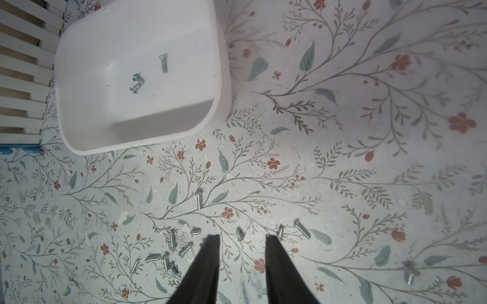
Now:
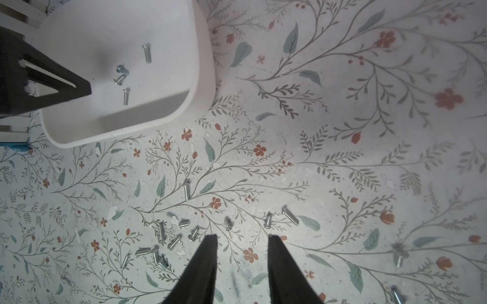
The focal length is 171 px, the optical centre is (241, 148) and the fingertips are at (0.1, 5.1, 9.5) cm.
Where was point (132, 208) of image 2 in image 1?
[143, 214]
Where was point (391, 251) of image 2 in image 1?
[402, 268]
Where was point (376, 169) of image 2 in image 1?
[388, 188]
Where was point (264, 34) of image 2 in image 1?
[281, 51]
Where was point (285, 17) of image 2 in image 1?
[302, 36]
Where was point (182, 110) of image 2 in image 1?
[204, 124]
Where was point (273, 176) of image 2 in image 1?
[286, 189]
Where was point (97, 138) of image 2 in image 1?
[116, 147]
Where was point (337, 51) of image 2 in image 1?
[352, 71]
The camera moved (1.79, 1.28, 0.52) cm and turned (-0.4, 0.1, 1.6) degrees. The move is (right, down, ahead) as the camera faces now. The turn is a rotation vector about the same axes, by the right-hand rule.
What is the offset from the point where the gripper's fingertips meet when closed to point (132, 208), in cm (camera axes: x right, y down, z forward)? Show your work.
Same point in image 1: (143, 214)
Lens distortion: small
With the camera's turn undone = (143, 214) rotated by (0.4, -0.1, -1.6) degrees = (145, 215)
Disparity in x = 145 - 132 = 13 px
Pixels from centre = 145 - 241 = -96 px
Depth = (focal length × move right - pixels from centre × move ahead) / disparity = (171 × 1.79 - (-96) × 0.52) / 13 = (306.09 - (-49.92)) / 13 = 356.01 / 13 = 27.4 cm
Right of the camera ≈ -17.6 cm
Down from the camera ≈ 8.9 cm
Offset = (right, down, depth) - fingertips = (-17.6, 8.9, 27.4) - (0.1, 5.1, 9.5) = (-17.7, 3.8, 17.9) cm
Between the fingers? no
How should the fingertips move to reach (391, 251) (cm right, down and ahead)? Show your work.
Same point in image 1: (402, 268)
Lens distortion: small
With the camera's turn undone = (402, 268) rotated by (0.4, -0.1, -1.6) degrees = (404, 262)
Disparity in x = 404 - 391 = 13 px
Pixels from centre = 404 - 241 = 163 px
Depth = (focal length × move right - pixels from centre × move ahead) / disparity = (171 × 1.79 - 163 × 0.52) / 13 = (306.09 - 84.76) / 13 = 221.33 / 13 = 17.0 cm
Right of the camera ≈ 15.1 cm
Down from the camera ≈ 9.5 cm
Offset = (right, down, depth) - fingertips = (15.1, 9.5, 17.0) - (0.1, 5.1, 9.5) = (15.0, 4.4, 7.5) cm
Between the fingers? no
